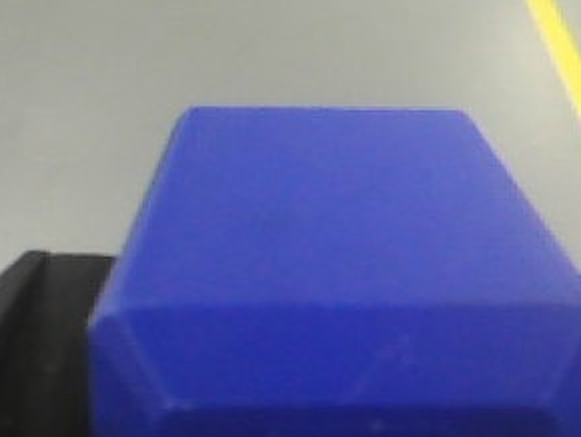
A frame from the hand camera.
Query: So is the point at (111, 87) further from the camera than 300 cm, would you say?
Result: no
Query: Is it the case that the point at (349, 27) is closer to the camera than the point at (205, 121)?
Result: no
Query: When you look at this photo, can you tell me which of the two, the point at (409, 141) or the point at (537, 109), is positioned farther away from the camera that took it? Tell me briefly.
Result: I think the point at (537, 109).
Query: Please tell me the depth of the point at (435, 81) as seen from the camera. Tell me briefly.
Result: Somewhere near 182 cm.
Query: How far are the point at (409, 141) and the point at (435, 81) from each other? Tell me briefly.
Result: ~173 cm
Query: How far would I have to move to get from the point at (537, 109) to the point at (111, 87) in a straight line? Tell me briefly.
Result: ~81 cm
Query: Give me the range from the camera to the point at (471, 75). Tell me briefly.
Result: Around 182 cm.
